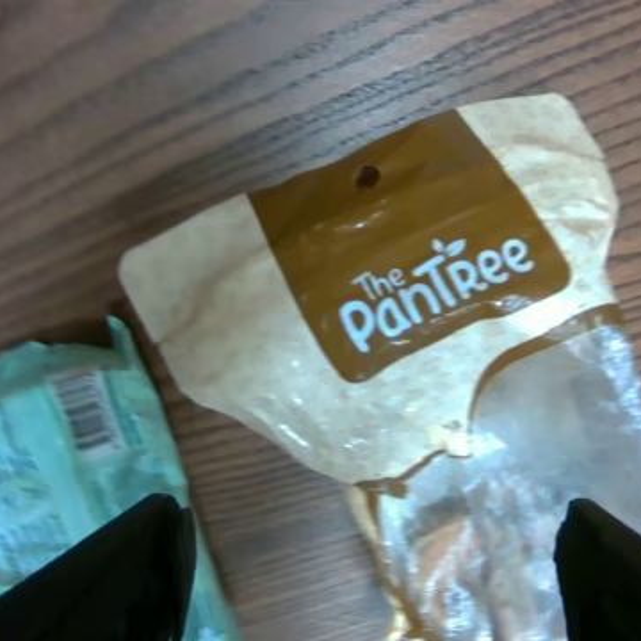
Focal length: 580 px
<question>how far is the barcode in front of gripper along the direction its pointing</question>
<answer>about 0.080 m</answer>
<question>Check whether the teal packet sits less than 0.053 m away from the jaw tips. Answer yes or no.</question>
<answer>no</answer>
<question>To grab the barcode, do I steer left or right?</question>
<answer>left</answer>
